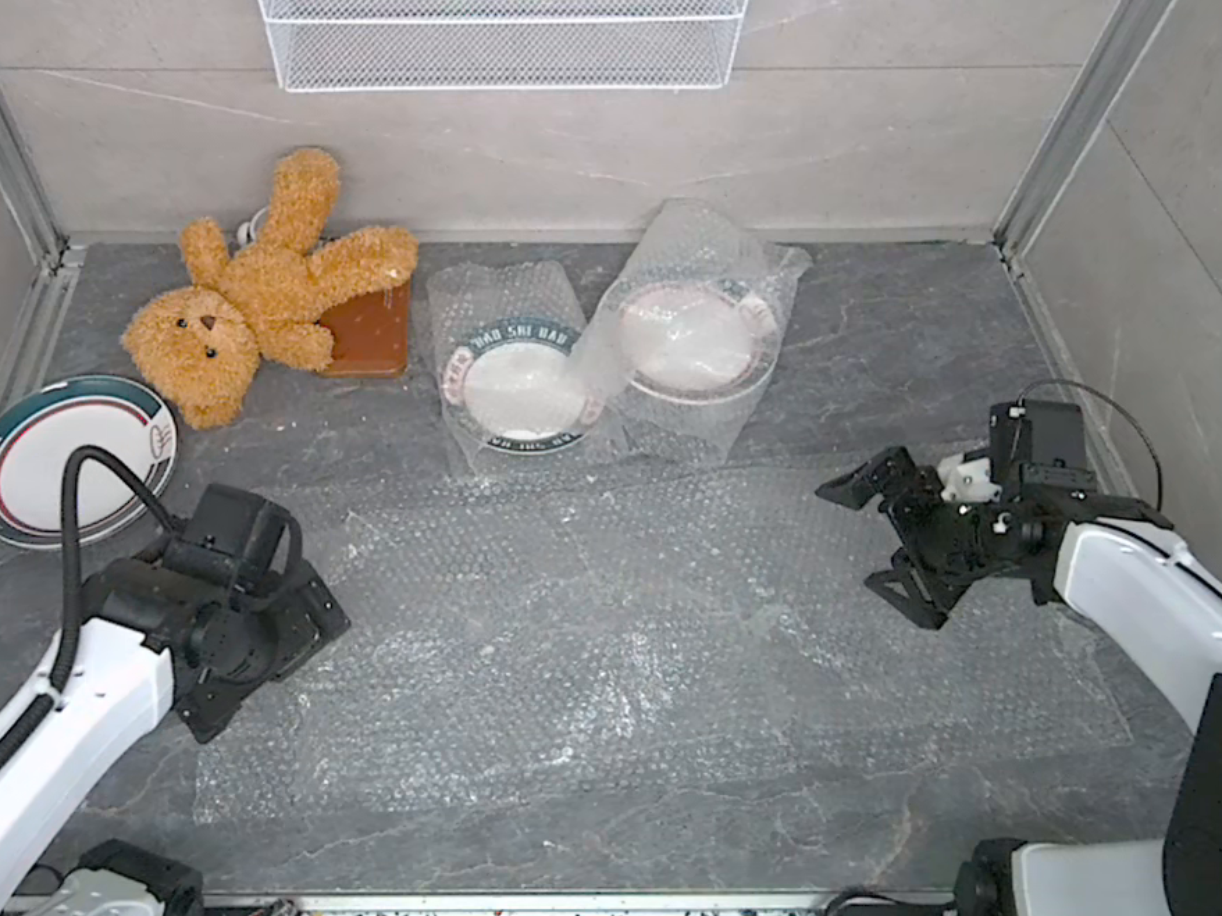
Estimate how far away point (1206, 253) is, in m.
0.97
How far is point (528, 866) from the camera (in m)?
0.80
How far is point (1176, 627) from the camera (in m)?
0.53
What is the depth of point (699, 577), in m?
0.95
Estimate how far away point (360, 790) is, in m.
0.83
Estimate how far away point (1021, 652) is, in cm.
90.6
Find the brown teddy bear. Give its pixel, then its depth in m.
(198, 342), 1.019 m
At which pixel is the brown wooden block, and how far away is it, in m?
(371, 328), 1.107 m
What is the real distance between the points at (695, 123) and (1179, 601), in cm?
71.9
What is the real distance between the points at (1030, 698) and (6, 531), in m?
0.93
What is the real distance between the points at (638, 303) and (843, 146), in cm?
30.4
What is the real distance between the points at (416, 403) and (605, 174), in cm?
36.0
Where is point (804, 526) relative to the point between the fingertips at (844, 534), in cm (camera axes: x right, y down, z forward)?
-1.2, 0.8, 7.6
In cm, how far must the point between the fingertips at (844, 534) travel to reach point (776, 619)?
9.8
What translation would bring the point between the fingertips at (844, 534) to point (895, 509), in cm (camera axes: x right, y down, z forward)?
0.4, -4.1, -10.4
